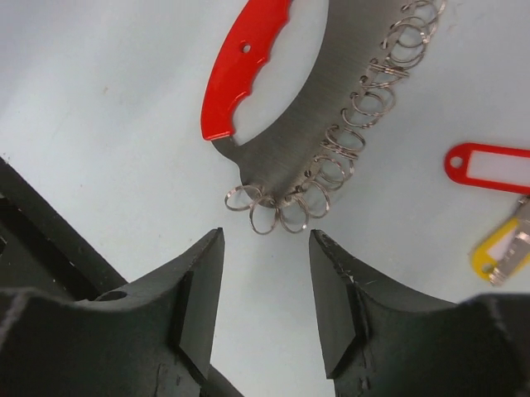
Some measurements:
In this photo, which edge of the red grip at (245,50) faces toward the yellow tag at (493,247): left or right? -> right
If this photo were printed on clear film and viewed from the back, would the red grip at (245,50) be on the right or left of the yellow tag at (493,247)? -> right
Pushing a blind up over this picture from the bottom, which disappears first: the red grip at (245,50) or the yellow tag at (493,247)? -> the yellow tag
